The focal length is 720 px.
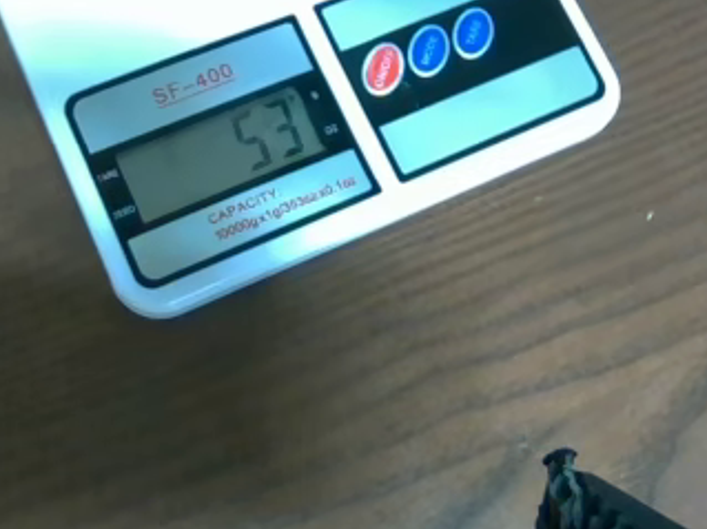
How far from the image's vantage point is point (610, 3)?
9.68 inches

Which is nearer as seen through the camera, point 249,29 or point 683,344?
point 249,29

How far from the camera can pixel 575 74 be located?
0.215 m

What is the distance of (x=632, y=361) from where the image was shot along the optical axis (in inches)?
8.26

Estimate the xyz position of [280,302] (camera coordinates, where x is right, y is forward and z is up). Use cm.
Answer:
(-2.1, 19.5, -1.0)

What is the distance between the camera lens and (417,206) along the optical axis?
196 millimetres

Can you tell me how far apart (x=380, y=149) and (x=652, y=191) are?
3.37 inches

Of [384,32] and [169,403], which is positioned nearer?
[169,403]

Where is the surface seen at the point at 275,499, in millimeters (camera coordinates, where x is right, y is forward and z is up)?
(-20, 180, -59)

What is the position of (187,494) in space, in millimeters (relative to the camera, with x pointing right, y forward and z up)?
(-42, 176, -58)

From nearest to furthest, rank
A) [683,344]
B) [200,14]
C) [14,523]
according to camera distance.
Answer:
[14,523] < [200,14] < [683,344]

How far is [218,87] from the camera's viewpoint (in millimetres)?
189

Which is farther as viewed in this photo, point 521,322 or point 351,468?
point 521,322

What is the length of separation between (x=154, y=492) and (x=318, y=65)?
0.120 metres

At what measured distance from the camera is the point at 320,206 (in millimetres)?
189

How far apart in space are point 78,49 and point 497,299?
13.3cm

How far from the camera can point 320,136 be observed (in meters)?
0.193

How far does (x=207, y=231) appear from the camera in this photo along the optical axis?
0.181 metres

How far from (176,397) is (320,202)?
6.3 cm

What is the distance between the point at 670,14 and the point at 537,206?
0.281ft

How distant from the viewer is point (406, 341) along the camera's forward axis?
19.9 centimetres

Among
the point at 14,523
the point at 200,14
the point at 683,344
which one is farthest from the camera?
the point at 683,344

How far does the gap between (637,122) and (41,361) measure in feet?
0.616
